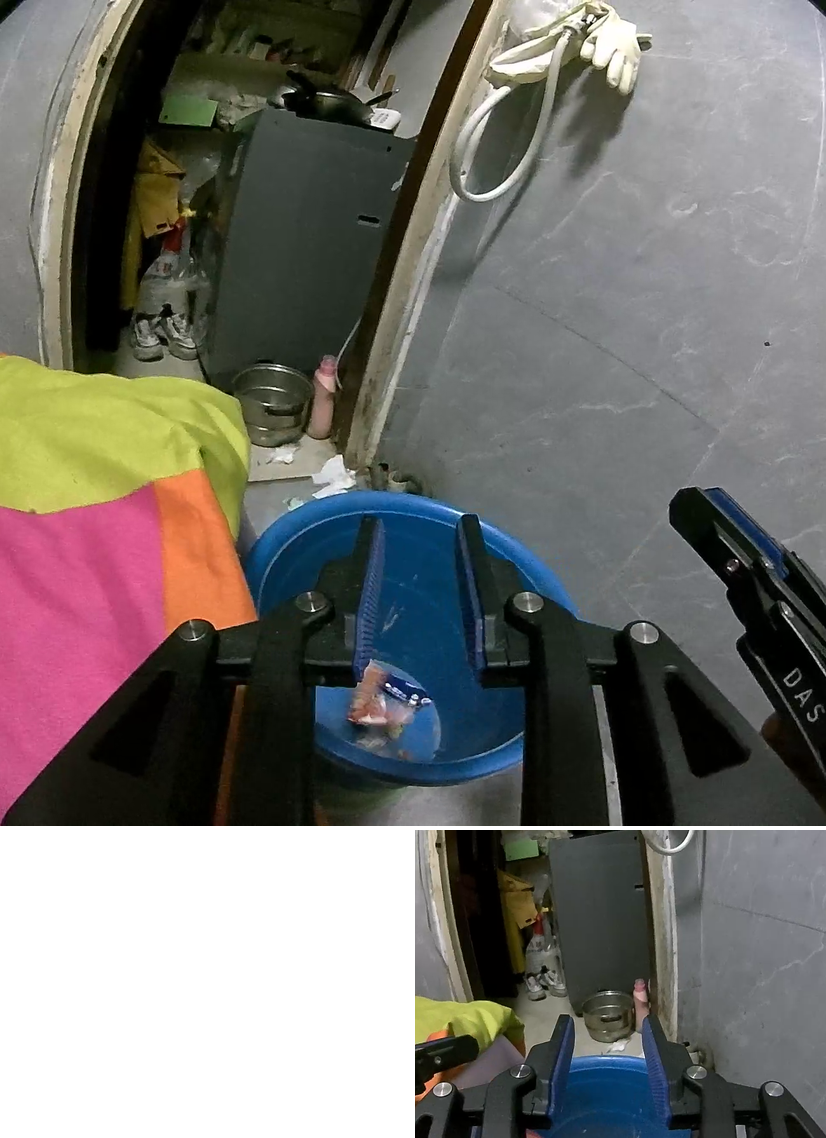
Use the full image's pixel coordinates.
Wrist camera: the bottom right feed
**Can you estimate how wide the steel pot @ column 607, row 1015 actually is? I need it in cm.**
22.2 centimeters

